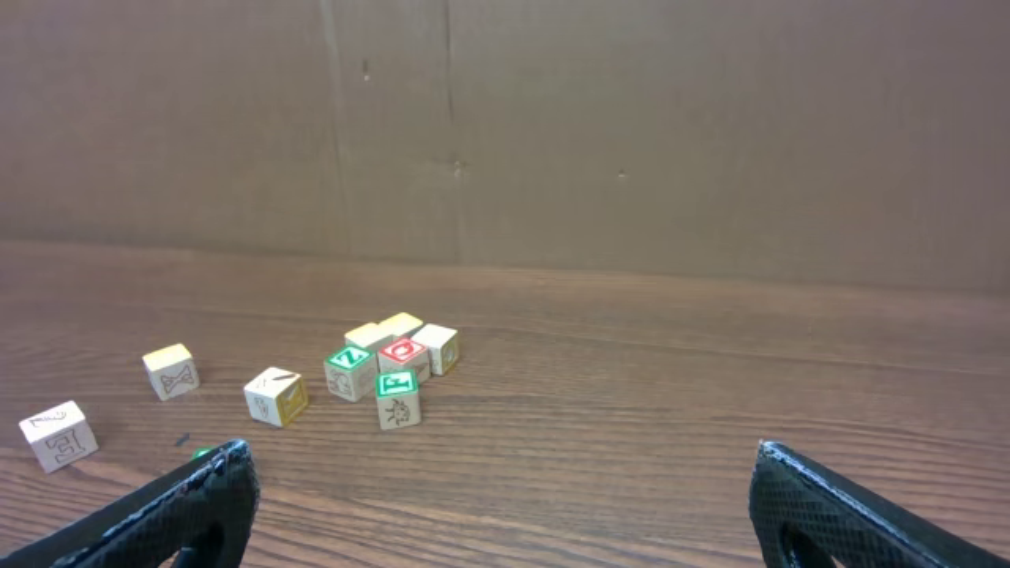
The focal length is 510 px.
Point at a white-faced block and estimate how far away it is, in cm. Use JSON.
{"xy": [57, 431], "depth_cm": 34.1}
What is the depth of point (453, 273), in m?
0.629
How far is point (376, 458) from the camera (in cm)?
35.2
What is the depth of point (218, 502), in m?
0.082
